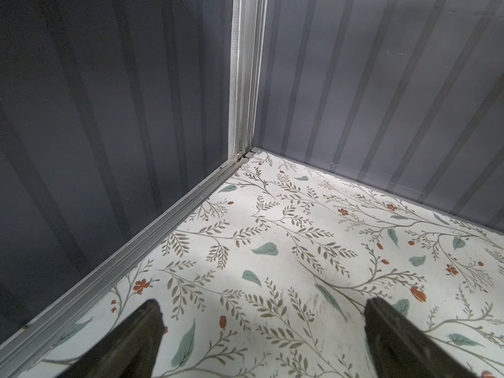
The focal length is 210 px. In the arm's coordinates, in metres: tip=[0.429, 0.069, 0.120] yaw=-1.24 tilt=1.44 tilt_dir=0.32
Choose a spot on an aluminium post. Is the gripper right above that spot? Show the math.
Aluminium post: pixel (245, 82)
Where the gripper would land: below the image
Offset right in the image ≈ -0.032 m
Offset up in the image ≈ 0.382 m
Image right, in the arm's axes = (cos(yaw), sin(yaw)) = (cos(-1.24), sin(-1.24)) = (0.325, -0.946)
Image up, in the arm's axes = (-sin(yaw), cos(yaw)) = (0.946, 0.325)
Move = offset right × image right + offset up × image up = -0.032 × (0.325, -0.946) + 0.382 × (0.946, 0.325) = (0.351, 0.154) m
New position = tip + move = (0.429, 0.069) + (0.351, 0.154) = (0.780, 0.223) m
Length of the move = √(0.351² + 0.154²) = 0.383 m
Lined up (within 0.02 m)? 0.383 ≥ 0.02, so no
